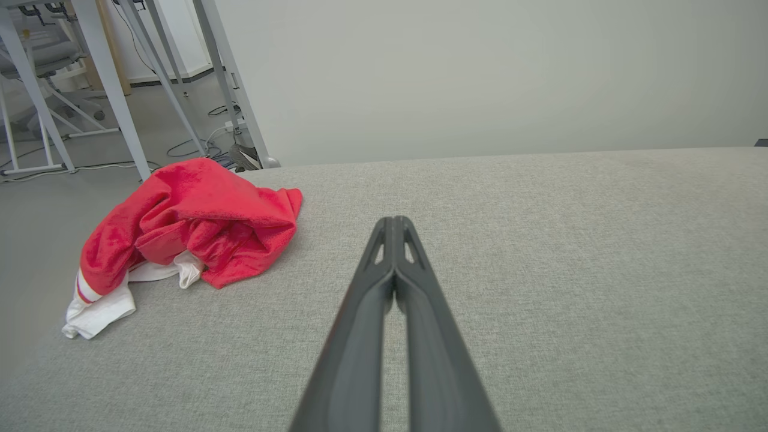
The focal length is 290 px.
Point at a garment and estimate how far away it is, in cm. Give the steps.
Location: (198, 213)
Edges: (149, 177), (189, 283)
Size in pixels = √((189 - 149)² + (283 - 177)²) = 113 px
True size ≈ 11.2 cm
Depth = focal length · true size / size in pixels = 290 · 11.2 / 113 = 28.7 cm
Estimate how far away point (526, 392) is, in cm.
19.5
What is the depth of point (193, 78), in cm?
284.2
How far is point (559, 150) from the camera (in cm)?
66.8
